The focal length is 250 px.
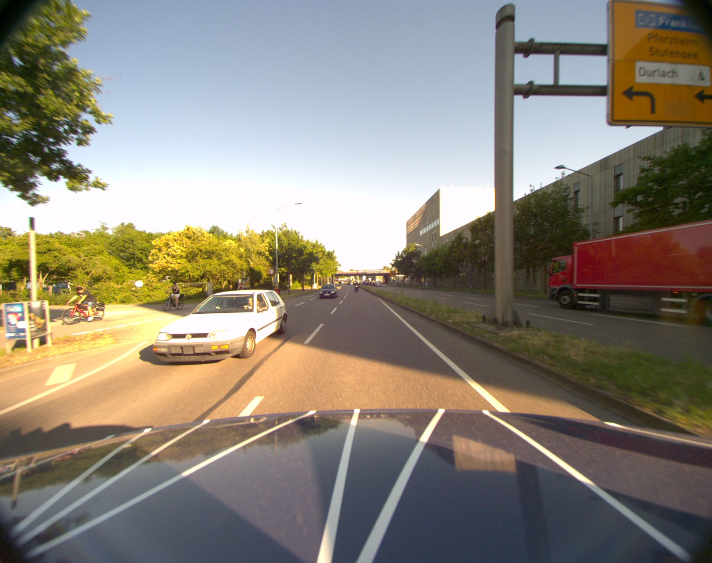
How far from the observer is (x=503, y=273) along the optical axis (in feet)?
19.5

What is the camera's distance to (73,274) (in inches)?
1142

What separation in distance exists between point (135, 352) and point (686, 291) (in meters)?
17.1

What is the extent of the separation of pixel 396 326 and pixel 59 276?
1582 inches

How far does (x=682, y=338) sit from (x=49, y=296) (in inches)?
1593

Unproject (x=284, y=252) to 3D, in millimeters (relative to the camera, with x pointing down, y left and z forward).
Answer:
(-3975, 9127, 31502)

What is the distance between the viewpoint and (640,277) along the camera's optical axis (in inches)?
384

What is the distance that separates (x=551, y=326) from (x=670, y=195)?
12278 millimetres

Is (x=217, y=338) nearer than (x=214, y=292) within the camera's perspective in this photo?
Yes

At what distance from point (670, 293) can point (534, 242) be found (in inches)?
605

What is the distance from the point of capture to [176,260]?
91.2 ft

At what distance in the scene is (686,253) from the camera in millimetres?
8445

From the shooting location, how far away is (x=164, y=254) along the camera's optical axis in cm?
2875

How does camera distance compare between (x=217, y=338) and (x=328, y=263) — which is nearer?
(x=217, y=338)

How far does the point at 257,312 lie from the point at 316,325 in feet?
11.2

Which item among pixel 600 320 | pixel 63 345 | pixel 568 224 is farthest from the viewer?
pixel 568 224

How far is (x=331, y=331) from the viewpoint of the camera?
28.2ft

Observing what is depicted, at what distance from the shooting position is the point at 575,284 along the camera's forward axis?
12748 mm

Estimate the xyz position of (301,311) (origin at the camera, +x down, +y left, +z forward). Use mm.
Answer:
(1605, 3333, 14948)

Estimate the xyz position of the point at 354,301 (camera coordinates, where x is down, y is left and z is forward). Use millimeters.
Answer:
(1414, 278, 21088)

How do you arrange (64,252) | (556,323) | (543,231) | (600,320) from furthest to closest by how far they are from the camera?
(64,252)
(543,231)
(600,320)
(556,323)

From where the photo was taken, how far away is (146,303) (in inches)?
899

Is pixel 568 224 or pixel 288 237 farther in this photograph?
pixel 288 237
